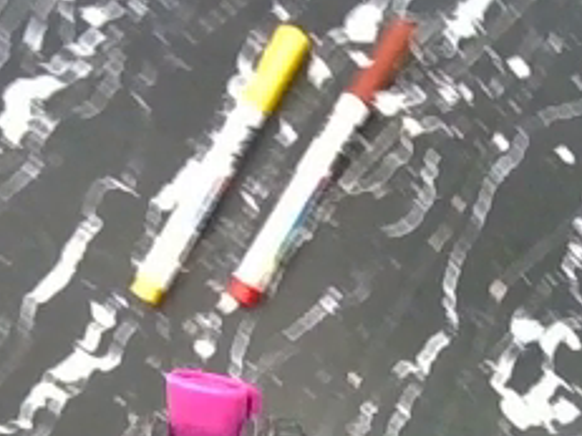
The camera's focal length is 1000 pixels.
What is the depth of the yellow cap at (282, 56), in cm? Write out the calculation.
Actual span: about 4.1 cm
Edges: (255, 105), (299, 29)
Apparent span = sqrt((299 - 255)^2 + (105 - 29)^2) = 88 px
Depth = focal length * actual span / apparent span = 1000 * 4.1 / 88 = 46.6 cm
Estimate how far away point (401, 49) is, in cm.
42.6
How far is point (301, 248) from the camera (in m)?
0.414
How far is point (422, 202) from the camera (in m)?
0.398
